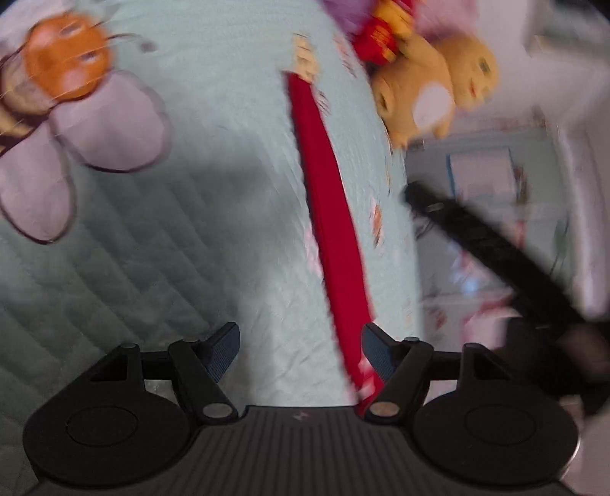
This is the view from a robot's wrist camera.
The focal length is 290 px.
Operator: distance camera the spot at pixel <350, 57>
[cm]
Robot: The depth at the spot at pixel <350, 57> is 58.2 centimetres.
Operator: Is it the case that the spot at pixel <296, 282> is closer to the camera than the spot at pixel <169, 322>?
Robot: no
Operator: how far away is the spot at pixel <67, 330> from the camera in this shot
[cm]
Robot: In this image, the depth of the spot at pixel <67, 330> is roughly 7.5 centimetres.
Operator: Please tell me the depth of the spot at pixel <264, 318> as seen from the camera. [cm]
Robot: The z-distance from the camera to the spot at pixel <264, 318> is 19.3 centimetres.
Operator: Determine whether the spot at pixel <452, 145> is positioned at a distance of less than 100 centimetres from the camera.
Robot: no
Operator: How far back from the lens is the spot at pixel <355, 167> in cm?
Robot: From the look of it, the spot at pixel <355, 167> is 45.4 centimetres from the camera.
